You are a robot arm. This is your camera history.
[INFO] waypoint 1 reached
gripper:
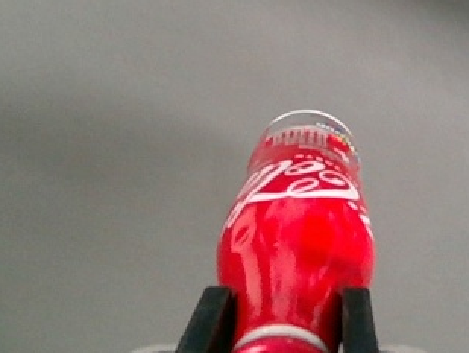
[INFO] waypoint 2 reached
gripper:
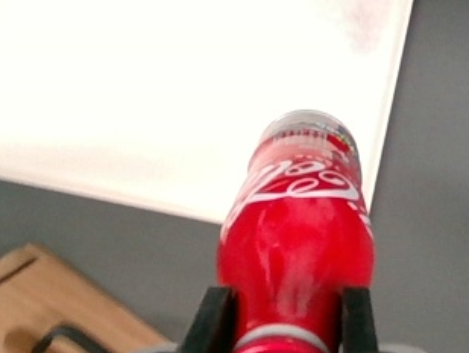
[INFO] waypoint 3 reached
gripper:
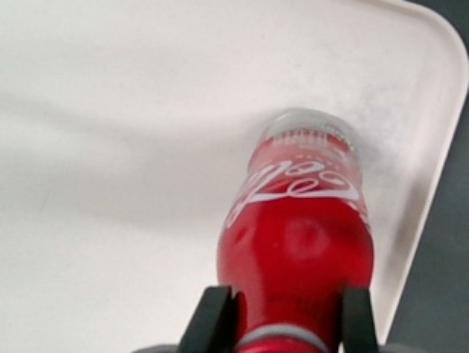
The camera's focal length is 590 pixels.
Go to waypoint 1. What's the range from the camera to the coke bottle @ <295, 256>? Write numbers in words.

fourteen centimetres

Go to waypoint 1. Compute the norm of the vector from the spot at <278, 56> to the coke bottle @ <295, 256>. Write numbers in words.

fifty centimetres

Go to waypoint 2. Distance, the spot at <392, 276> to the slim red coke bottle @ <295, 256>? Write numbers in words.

forty-two centimetres

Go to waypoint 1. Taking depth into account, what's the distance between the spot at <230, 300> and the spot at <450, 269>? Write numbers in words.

fifty-nine centimetres

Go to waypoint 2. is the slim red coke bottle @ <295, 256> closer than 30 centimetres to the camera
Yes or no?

yes

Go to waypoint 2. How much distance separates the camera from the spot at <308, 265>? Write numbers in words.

fourteen centimetres

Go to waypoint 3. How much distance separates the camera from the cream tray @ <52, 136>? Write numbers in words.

thirty-two centimetres

